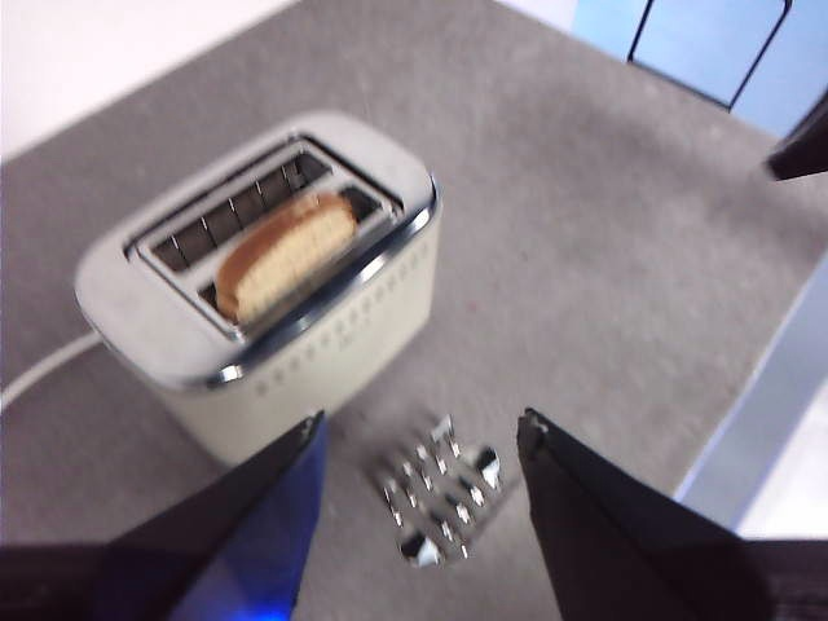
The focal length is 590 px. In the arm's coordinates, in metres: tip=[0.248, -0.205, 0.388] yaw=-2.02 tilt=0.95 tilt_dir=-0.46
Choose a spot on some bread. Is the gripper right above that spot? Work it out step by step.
Bread: at (283, 255)
Spot straight below the gripper: below the picture
Offset right in the picture ≈ -0.085 m
Offset up in the picture ≈ 0.180 m
Picture right, in the arm's axes = (cos(yaw), sin(yaw)) = (cos(-2.02), sin(-2.02)) = (-0.434, -0.901)
Picture up, in the arm's axes = (-sin(yaw), cos(yaw)) = (0.901, -0.434)
Move = offset right × picture right + offset up × picture up = -0.085 × (-0.434, -0.901) + 0.180 × (0.901, -0.434) = (0.199, -0.002) m
Target = tip + move = (0.248, -0.205) + (0.199, -0.002) = (0.447, -0.207) m
Length of the move = √(0.199² + (-0.002)²) = 0.199 m
Lined up (within 0.02 m)? 0.199 ≥ 0.02, so no
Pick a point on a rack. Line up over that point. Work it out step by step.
Rack: at (437, 489)
Spot straight below the gripper: below the picture
Offset right in the picture ≈ 0.016 m
Offset up in the picture ≈ 0.105 m
Picture right, in the arm's axes = (cos(yaw), sin(yaw)) = (cos(-2.02), sin(-2.02)) = (-0.434, -0.901)
Picture up, in the arm's axes = (-sin(yaw), cos(yaw)) = (0.901, -0.434)
Move = offset right × picture right + offset up × picture up = 0.016 × (-0.434, -0.901) + 0.105 × (0.901, -0.434) = (0.088, -0.060) m
Target = tip + move = (0.248, -0.205) + (0.088, -0.060) = (0.336, -0.265) m
Length of the move = √(0.088² + (-0.060)²) = 0.107 m
Already lined up (within 0.02 m)? 0.107 ≥ 0.02, so no
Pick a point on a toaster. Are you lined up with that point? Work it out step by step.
Toaster: at (308, 331)
Spot straight below the gripper: below the picture
Offset right in the picture ≈ -0.073 m
Offset up in the picture ≈ 0.154 m
Picture right, in the arm's axes = (cos(yaw), sin(yaw)) = (cos(-2.02), sin(-2.02)) = (-0.434, -0.901)
Picture up, in the arm's axes = (-sin(yaw), cos(yaw)) = (0.901, -0.434)
Move = offset right × picture right + offset up × picture up = -0.073 × (-0.434, -0.901) + 0.154 × (0.901, -0.434) = (0.170, -0.001) m
Target = tip + move = (0.248, -0.205) + (0.170, -0.001) = (0.418, -0.206) m
Length of the move = √(0.170² + (-0.001)²) = 0.170 m
Lined up (within 0.02 m)? 0.170 ≥ 0.02, so no
